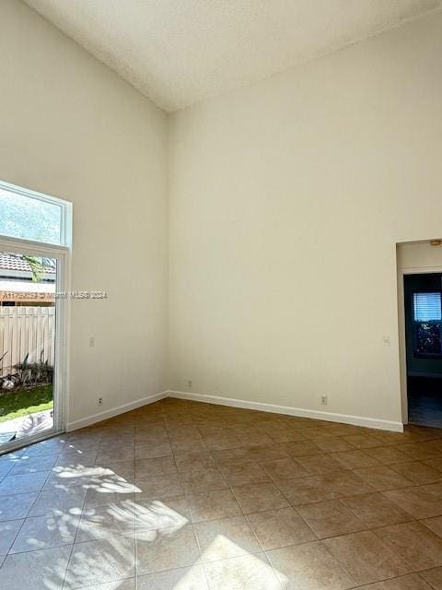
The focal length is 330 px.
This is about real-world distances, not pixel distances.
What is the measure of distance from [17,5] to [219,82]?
2.70 metres

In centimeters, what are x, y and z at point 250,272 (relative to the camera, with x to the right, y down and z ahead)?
(46, -35, 514)

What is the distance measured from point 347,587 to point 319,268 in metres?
3.49

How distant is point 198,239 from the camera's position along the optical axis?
5.62 m

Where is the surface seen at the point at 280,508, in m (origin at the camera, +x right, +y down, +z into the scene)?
(0.45, 1.62, 2.54)

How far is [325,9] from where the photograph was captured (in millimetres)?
3939

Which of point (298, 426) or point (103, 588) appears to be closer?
point (103, 588)

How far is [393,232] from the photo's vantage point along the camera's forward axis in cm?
419

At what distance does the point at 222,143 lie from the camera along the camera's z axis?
5469 mm

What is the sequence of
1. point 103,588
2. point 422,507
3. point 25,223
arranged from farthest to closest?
1. point 25,223
2. point 422,507
3. point 103,588

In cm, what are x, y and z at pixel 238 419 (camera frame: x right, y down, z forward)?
(23, 171, 459)

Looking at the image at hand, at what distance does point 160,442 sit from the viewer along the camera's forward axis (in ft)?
12.6

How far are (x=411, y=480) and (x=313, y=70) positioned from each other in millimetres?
5176

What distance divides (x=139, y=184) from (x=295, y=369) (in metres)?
3.70

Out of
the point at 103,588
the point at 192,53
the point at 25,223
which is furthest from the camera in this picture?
the point at 192,53

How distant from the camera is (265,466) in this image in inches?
128

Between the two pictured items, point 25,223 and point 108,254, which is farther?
point 108,254

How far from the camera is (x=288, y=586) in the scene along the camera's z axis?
5.98ft

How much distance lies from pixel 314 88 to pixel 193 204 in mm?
2456

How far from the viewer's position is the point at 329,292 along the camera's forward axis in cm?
455

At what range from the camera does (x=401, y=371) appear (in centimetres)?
420

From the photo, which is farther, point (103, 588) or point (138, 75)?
point (138, 75)

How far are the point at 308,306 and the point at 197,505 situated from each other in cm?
292
